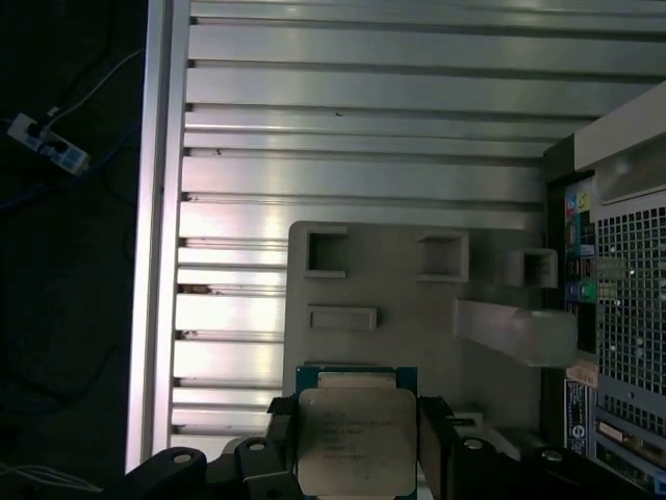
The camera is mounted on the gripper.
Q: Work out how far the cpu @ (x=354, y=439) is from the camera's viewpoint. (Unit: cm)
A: 14.3
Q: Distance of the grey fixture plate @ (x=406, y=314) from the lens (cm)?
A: 34.6
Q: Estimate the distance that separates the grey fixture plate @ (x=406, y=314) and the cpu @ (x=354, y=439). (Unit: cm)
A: 21.1
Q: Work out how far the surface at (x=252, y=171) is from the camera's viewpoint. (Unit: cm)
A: 35.8
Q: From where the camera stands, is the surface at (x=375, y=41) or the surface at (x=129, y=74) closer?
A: surface at (x=375, y=41)
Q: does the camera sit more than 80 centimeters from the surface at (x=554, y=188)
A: No
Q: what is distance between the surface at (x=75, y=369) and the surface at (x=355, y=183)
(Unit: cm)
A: 113.0
